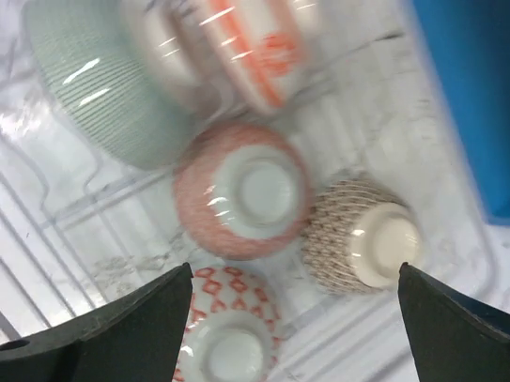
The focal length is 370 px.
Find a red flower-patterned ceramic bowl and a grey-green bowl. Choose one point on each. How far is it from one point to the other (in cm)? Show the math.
Red flower-patterned ceramic bowl: at (240, 185), depth ≈ 25.8 cm
Grey-green bowl: at (95, 74), depth ≈ 18.3 cm
Offset in the image plane ≈ 7.8 cm
Depth offset = 25.8 − 18.3 = 7.5 cm
Straight-line distance = √(offset in the image plane² + depth offset²) = √(7.8² + 7.5²) = 10.8 cm
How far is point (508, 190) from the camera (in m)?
0.437
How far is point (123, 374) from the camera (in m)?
0.093
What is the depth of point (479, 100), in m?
0.410
